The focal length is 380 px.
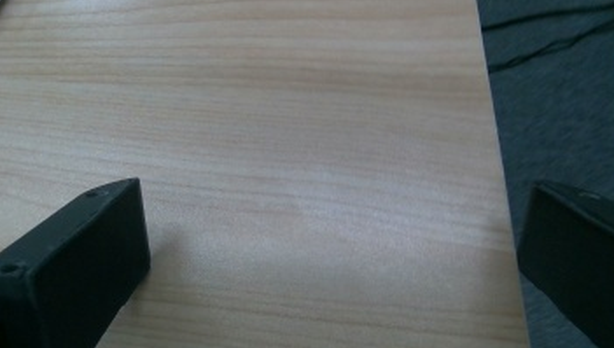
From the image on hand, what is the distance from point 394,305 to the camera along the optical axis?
0.303 ft

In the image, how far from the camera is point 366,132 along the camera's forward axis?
0.113m

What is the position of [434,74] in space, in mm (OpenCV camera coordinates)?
(41, -32, 123)

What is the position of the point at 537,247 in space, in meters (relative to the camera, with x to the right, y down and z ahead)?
(0.049, 0.016, 0.081)

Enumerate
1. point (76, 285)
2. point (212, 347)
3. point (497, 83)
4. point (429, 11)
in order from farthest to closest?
1. point (497, 83)
2. point (429, 11)
3. point (212, 347)
4. point (76, 285)

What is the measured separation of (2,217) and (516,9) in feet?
4.487

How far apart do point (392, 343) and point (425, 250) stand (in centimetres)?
2.4

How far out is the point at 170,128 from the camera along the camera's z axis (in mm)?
114

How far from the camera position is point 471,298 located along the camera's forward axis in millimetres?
93

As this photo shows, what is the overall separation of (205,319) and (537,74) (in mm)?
1193

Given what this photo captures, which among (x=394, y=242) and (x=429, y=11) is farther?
(x=429, y=11)

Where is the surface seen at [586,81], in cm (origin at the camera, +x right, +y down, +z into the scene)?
(75.7, -25.1, 103.0)

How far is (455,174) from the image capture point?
107mm

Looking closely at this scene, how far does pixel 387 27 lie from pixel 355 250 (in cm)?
8.0

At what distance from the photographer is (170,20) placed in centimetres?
13.3

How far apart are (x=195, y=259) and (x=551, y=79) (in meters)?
1.196

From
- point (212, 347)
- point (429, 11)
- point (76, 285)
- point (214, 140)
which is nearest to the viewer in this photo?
point (76, 285)

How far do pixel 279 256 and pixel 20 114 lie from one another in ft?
0.307

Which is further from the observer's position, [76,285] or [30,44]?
[30,44]

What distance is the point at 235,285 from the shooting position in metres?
0.094

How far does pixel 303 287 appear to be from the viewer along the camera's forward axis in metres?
0.094

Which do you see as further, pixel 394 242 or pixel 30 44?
pixel 30 44

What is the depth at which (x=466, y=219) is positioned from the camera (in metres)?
0.102
